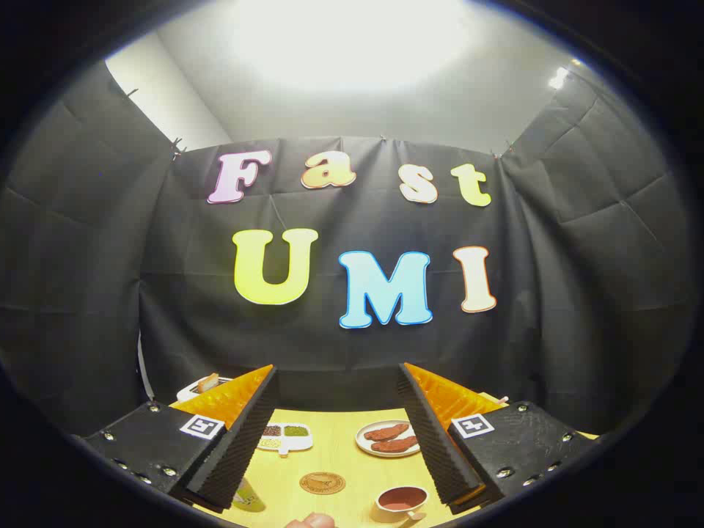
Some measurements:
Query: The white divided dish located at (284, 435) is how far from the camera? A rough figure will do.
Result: Roughly 46 centimetres.
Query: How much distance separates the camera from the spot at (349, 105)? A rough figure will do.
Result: Roughly 173 centimetres.
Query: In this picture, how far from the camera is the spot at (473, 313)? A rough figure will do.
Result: Roughly 87 centimetres.
